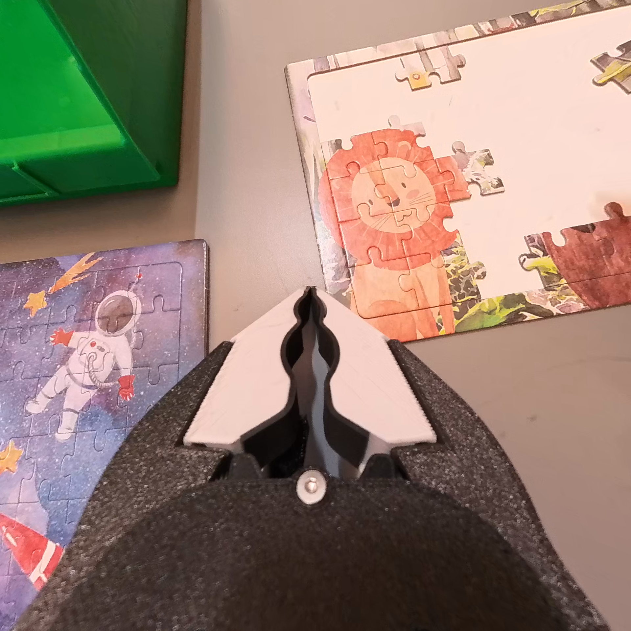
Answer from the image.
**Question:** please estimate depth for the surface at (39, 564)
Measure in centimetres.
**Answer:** 12.8 cm

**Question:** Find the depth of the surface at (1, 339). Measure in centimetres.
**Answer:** 15.9 cm

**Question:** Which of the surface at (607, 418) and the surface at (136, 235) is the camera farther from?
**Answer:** the surface at (136, 235)

